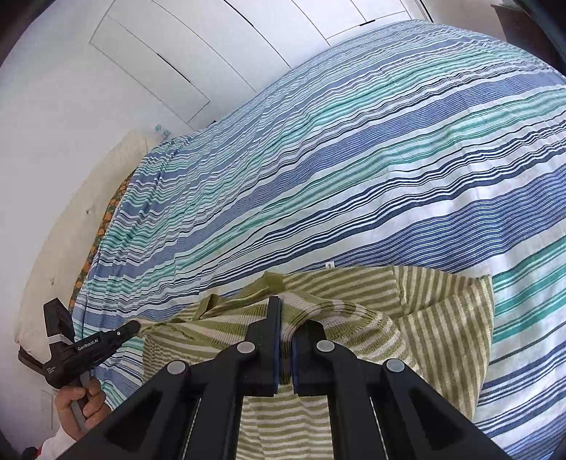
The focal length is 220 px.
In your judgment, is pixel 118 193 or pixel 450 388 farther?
pixel 118 193

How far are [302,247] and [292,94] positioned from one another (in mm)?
628

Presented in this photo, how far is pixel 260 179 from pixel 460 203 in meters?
0.345

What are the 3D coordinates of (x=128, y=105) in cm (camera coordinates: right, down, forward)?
(-139.0, -116.0, 144.1)

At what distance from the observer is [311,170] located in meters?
0.331

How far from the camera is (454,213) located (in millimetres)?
154

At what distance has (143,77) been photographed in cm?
152.0

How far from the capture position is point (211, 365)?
0.072 m

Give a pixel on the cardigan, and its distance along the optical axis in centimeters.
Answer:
(440, 323), 11.8 centimeters

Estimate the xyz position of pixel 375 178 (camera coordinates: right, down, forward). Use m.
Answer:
(0.105, -0.060, 0.238)

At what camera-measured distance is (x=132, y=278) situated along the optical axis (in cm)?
64.4

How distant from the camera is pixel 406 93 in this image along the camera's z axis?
0.293 metres

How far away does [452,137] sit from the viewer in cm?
19.5

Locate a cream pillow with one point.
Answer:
(61, 232)

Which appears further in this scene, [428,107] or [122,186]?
[122,186]

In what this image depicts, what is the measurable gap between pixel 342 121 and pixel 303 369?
38.7 centimetres

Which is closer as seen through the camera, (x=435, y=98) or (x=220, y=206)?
(x=435, y=98)

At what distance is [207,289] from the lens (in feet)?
1.107

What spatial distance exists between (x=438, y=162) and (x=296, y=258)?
0.634 feet
